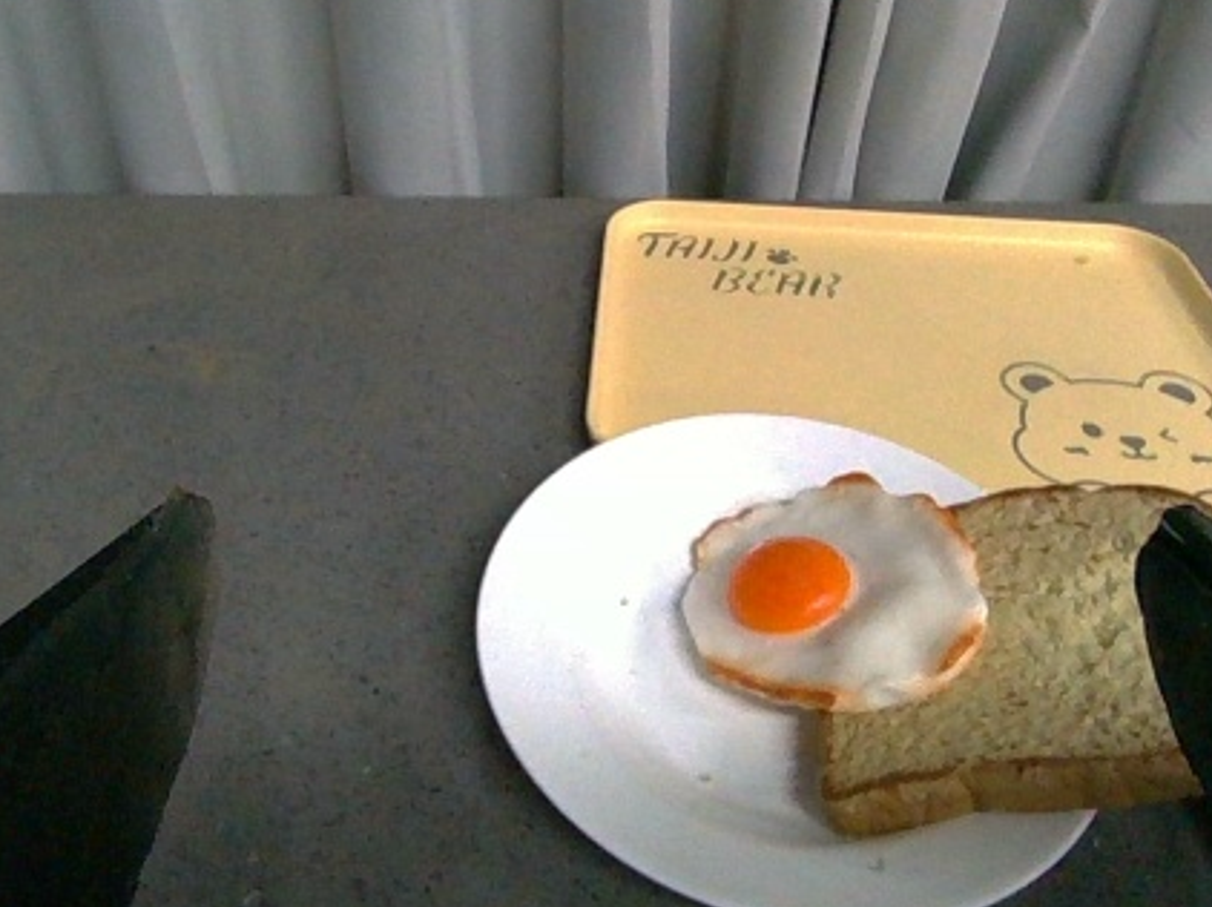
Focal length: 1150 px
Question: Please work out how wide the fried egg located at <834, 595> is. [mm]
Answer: about 95 mm

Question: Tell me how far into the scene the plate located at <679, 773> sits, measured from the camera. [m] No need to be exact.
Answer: about 0.35 m

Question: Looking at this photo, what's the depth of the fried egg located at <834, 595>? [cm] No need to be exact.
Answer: about 37 cm

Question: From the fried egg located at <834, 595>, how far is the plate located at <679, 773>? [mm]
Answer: about 74 mm

